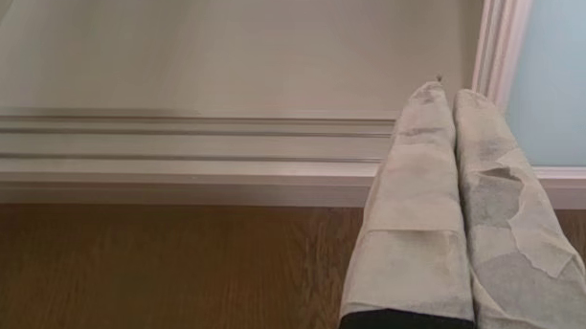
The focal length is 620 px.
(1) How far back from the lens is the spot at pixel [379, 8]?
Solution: Approx. 962mm.
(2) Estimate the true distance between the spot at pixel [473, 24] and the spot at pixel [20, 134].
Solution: Approx. 665mm.
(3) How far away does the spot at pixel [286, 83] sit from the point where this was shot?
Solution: Approx. 906mm.
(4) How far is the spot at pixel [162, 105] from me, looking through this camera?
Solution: Approx. 913mm.
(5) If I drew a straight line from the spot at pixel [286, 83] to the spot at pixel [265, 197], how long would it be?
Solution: Approx. 166mm.
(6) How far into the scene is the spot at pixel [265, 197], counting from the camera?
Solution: Approx. 879mm.
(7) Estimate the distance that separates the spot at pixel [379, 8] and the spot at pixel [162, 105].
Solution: Approx. 359mm.
